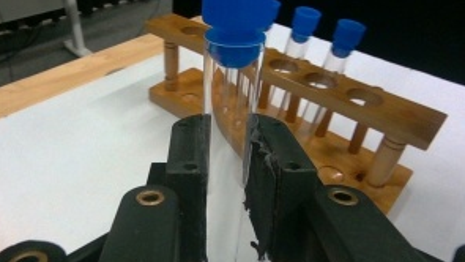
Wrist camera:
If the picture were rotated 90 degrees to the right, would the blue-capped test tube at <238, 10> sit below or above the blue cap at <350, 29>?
above

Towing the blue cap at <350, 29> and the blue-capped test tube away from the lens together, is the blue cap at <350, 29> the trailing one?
no

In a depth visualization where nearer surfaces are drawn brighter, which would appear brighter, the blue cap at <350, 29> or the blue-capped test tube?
the blue-capped test tube

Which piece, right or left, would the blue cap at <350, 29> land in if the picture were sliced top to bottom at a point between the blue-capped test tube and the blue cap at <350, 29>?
right

